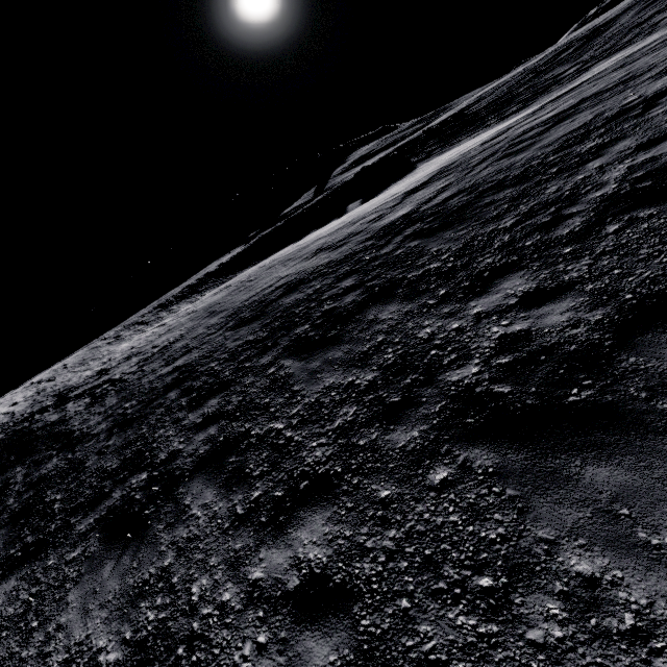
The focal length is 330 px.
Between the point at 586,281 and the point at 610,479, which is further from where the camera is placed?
the point at 586,281

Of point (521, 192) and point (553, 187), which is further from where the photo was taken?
point (521, 192)

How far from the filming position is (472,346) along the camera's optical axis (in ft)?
13.7

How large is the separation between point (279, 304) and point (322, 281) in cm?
142

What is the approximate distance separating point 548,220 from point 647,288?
8.16ft

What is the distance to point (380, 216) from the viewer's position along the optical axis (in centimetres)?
1183

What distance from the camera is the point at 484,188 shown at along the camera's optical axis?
831 cm

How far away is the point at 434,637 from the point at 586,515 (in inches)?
53.3

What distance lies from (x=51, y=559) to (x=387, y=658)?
6017 mm

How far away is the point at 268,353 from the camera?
729 centimetres

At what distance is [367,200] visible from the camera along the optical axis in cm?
2359

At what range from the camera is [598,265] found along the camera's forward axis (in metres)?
4.12

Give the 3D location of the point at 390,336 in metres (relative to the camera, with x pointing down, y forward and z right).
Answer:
(0.04, 5.38, 0.92)

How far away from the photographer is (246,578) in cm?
335

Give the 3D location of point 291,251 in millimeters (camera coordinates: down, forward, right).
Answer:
(-4159, 16953, -2146)

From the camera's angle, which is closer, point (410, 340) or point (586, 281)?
point (586, 281)

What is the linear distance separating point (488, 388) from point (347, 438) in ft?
5.69

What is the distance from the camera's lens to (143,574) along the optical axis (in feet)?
13.5

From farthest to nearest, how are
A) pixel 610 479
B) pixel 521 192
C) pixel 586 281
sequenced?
pixel 521 192
pixel 586 281
pixel 610 479

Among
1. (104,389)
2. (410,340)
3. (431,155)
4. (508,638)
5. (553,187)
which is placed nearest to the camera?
(508,638)

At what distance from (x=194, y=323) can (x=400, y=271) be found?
10.2m

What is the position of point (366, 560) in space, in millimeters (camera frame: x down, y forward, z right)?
(1971, 2900, 286)

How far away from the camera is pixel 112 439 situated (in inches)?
320
